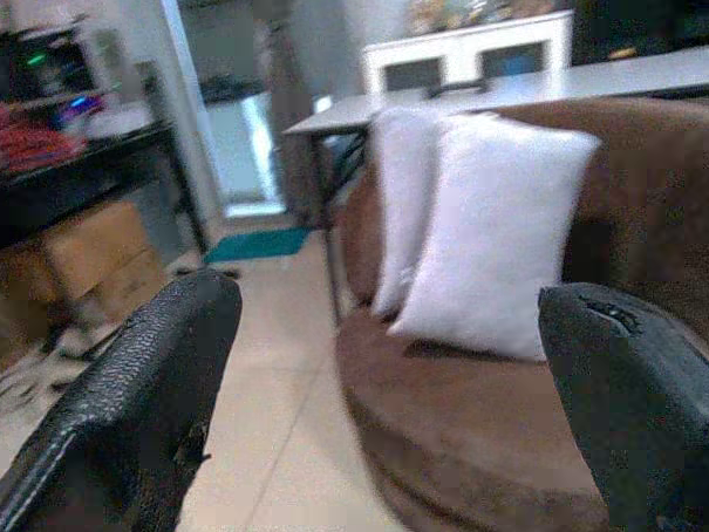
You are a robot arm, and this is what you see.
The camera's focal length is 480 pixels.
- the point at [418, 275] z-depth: 834 mm.
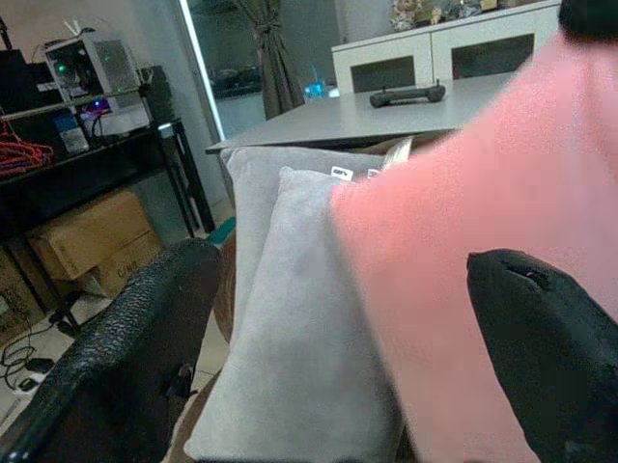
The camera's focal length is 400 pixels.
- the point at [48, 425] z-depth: 65 mm.
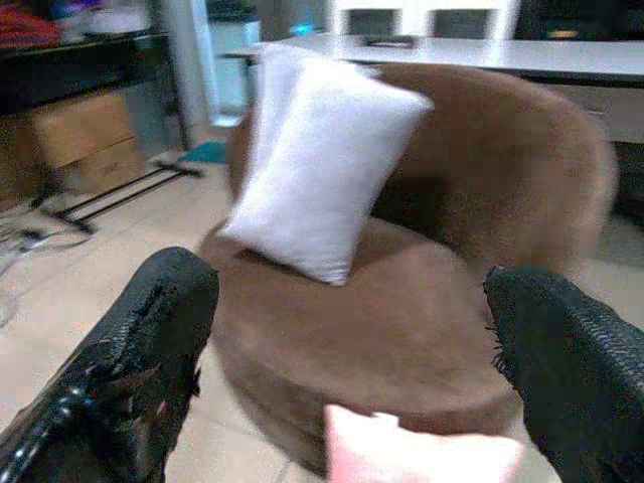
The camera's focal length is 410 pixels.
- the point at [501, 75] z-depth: 938 mm.
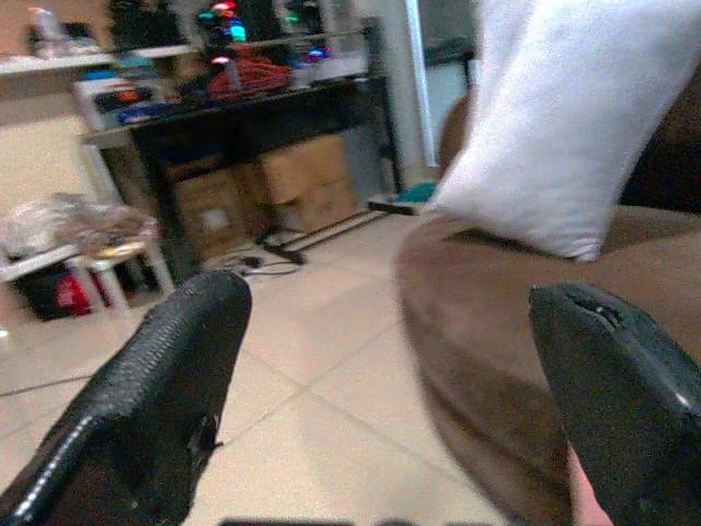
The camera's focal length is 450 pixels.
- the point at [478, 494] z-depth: 793 mm.
